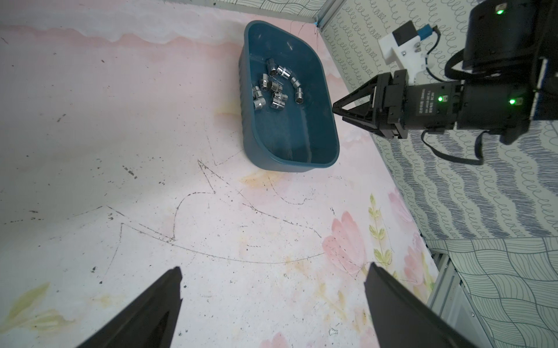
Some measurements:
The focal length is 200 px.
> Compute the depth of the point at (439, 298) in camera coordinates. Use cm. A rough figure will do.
It's roughly 46 cm from the lens.
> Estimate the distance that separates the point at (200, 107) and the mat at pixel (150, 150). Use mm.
97 mm
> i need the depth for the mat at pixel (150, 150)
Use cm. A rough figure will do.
Somewhere near 25 cm.
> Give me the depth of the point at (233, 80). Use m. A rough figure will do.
Roughly 0.35 m.
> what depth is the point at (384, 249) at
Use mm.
420 mm or so.
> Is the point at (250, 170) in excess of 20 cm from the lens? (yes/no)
Yes.
